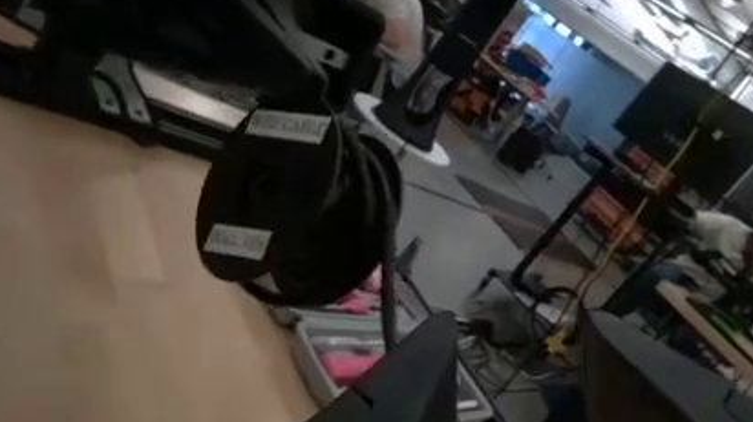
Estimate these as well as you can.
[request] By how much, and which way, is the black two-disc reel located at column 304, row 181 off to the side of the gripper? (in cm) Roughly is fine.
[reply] left: 6 cm
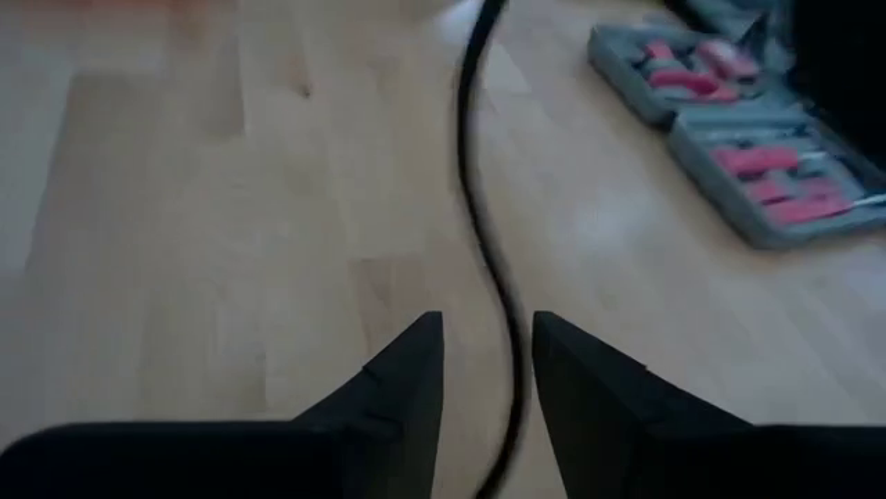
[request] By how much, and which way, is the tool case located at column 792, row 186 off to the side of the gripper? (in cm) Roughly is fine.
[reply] right: 26 cm
